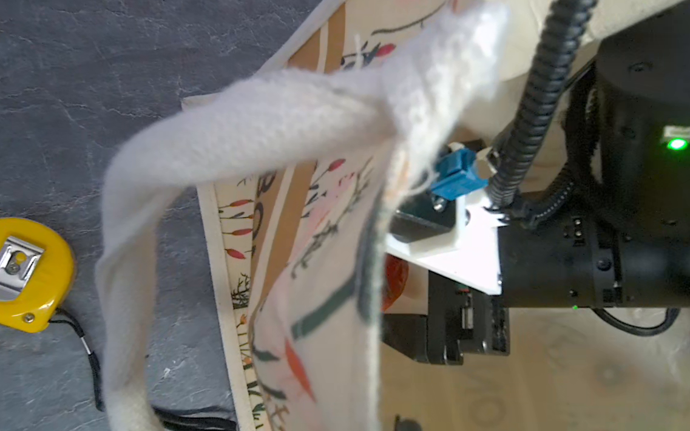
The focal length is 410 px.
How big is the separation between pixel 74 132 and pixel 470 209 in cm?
27.0

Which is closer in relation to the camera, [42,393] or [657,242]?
[657,242]

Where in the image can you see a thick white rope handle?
(142,237)

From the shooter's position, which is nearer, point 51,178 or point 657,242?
point 657,242

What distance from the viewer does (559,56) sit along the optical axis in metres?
0.093

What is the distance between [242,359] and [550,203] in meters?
0.239

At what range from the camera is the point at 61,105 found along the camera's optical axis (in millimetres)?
292

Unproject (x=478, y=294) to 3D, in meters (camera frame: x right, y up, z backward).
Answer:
(0.061, -0.033, -0.181)

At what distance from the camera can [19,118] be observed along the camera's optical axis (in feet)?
0.927

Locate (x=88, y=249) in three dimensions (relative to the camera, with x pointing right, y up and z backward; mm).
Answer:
(-167, -21, -284)

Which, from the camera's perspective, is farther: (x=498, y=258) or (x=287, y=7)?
(x=287, y=7)

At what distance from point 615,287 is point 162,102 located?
1.016 ft

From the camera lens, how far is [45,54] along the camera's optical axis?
293mm

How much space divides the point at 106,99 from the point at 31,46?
52 millimetres

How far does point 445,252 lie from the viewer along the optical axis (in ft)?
0.507

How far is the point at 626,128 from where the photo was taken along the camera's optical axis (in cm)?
12.1

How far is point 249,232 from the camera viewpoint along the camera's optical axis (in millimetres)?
321

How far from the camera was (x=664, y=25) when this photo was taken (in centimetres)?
12.0
